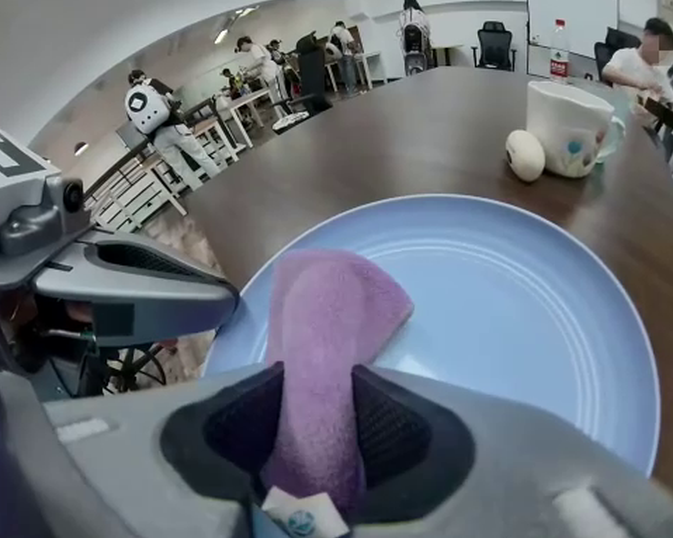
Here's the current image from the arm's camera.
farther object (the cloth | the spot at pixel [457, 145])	the spot at pixel [457, 145]
